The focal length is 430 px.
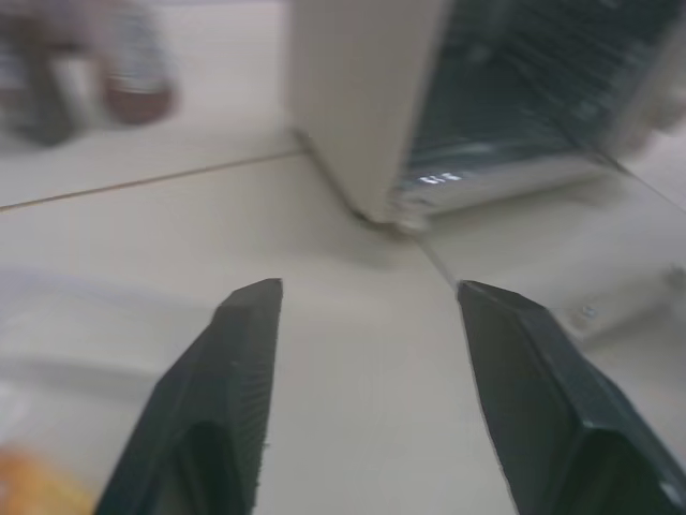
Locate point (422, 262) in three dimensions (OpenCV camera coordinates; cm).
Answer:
(5.3, 0.2, 27.9)

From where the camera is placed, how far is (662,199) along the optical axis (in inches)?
14.22

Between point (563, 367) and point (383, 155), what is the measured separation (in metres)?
0.203

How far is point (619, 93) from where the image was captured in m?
0.322

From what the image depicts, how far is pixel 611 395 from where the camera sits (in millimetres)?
61

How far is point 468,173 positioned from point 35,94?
0.318 m

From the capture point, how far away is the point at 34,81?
0.971ft

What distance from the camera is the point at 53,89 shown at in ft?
1.009

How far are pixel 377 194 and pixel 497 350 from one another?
201mm

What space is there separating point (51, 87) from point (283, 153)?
0.174 meters

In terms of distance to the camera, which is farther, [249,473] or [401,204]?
[401,204]

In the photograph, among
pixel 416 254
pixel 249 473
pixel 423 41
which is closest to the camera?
pixel 249 473

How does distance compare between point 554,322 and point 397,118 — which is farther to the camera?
point 397,118

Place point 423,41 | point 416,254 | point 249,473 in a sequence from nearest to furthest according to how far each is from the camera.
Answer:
point 249,473 → point 423,41 → point 416,254

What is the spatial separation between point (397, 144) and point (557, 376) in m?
0.196

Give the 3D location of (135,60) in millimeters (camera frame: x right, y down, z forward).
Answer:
(-163, -156, 328)

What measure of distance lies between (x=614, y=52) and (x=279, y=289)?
34.8 centimetres

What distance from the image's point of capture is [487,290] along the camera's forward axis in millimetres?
88

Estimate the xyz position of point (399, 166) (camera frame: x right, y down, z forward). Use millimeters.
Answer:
(34, -56, 255)

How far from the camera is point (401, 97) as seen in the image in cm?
22.1

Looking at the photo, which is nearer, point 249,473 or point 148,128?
point 249,473

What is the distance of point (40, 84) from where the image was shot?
0.979 feet

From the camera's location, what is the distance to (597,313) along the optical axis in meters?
0.263
